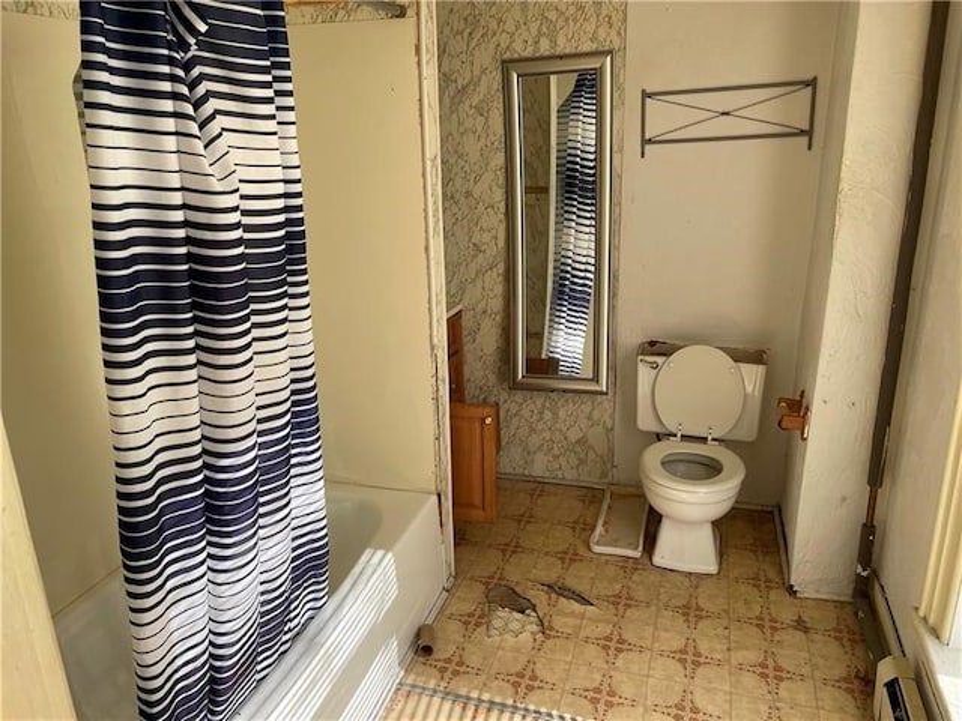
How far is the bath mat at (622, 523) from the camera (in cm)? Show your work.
Endpoints: (625, 488), (615, 556)
Physical size ~ 28.2 cm
Size in the image = sqrt((625 - 615)**2 + (556 - 488)**2) = 69 px
Focal length ~ 680 px
Depth = focal length * physical size / size in the image = 680 * 28.2 / 69 = 277.9 cm
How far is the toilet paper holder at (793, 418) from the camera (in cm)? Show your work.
Endpoints: (802, 390), (801, 440)
Physical size ~ 16.7 cm
Size in the image = sqrt((802 - 801)**2 + (440 - 390)**2) = 50 px
Depth = focal length * physical size / size in the image = 680 * 16.7 / 50 = 227.1 cm
